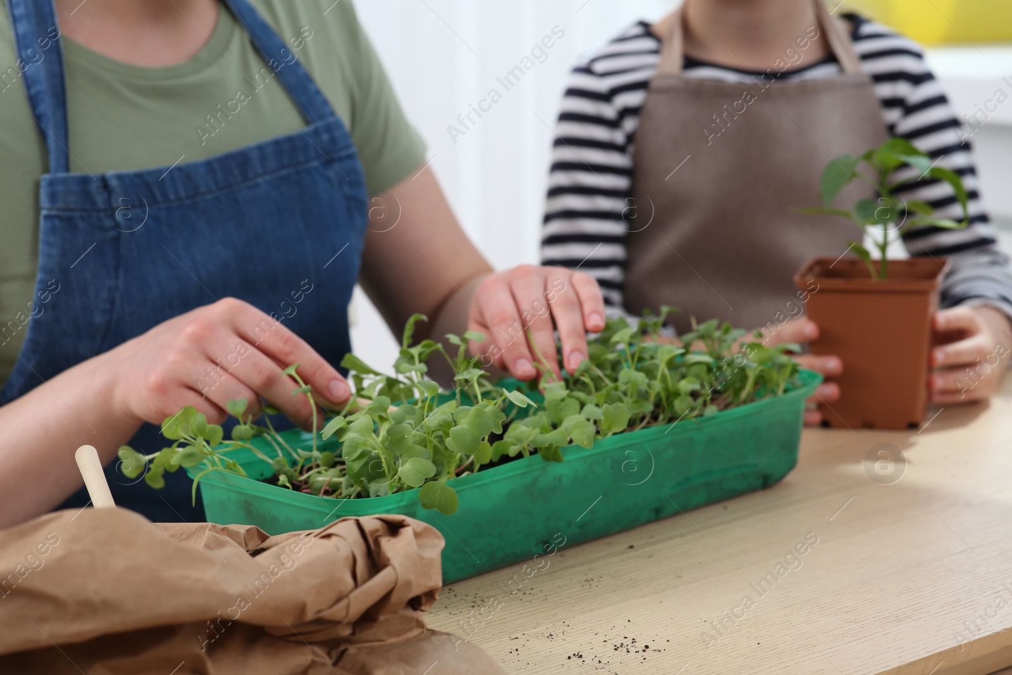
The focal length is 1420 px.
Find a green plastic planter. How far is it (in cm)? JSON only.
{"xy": [553, 487], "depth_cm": 91.2}
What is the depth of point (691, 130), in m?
1.525
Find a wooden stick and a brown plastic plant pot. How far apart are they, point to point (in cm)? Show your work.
Wooden stick: pixel (93, 477), depth ~ 76.3 cm
Brown plastic plant pot: pixel (873, 337), depth ~ 116.0 cm
Difference across the image ~ 52.9 cm
Depth difference = 116.0 - 76.3 = 39.7 cm
Total distance = sqrt(difference across the image**2 + depth difference**2) = sqrt(52.9**2 + 39.7**2) = 66.1 cm
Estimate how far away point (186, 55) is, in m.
1.228
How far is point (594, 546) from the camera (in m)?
0.962
